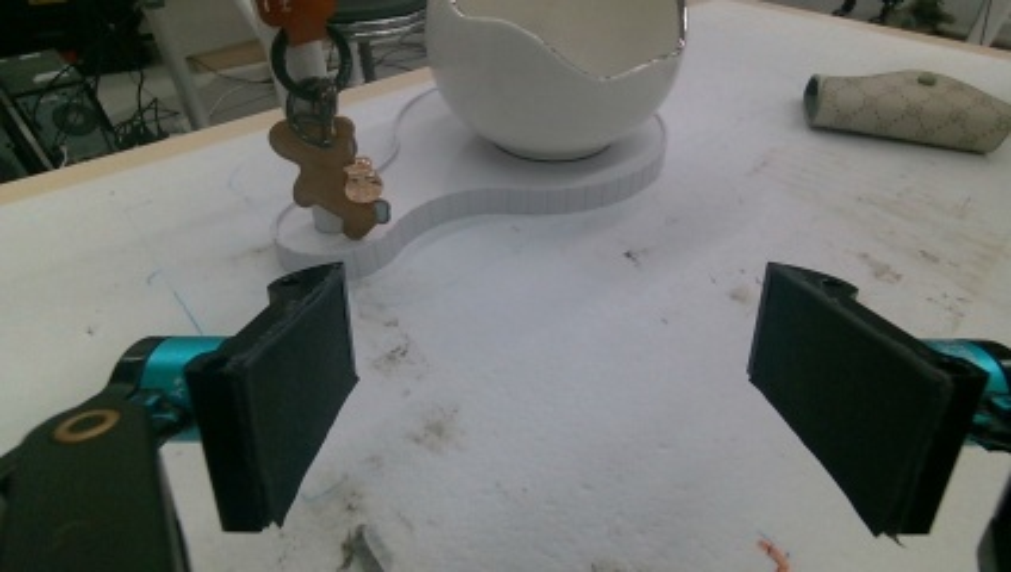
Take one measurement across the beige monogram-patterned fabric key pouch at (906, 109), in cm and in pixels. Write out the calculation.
True size ~ 4.5 cm
Opposite edges: (902, 140), (913, 72)
Size in the image = sqrt((913 - 902)**2 + (140 - 72)**2) = 69 px
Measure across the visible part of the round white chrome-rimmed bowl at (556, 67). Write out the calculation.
True size ~ 12.0 cm
Opposite edges: (435, 79), (673, 79)
Size in the image = 673 - 435 = 238 px
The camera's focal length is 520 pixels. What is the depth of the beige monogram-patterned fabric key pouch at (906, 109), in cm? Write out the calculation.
Depth = focal length * true size / size in the image = 520 * 4.5 / 69 = 33.9 cm
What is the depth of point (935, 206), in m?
0.29
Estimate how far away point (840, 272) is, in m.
0.24
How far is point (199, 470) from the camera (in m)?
0.16
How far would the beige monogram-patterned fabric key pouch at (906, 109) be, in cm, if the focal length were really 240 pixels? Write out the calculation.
Depth = focal length * true size / size in the image = 240 * 4.5 / 69 = 15.7 cm
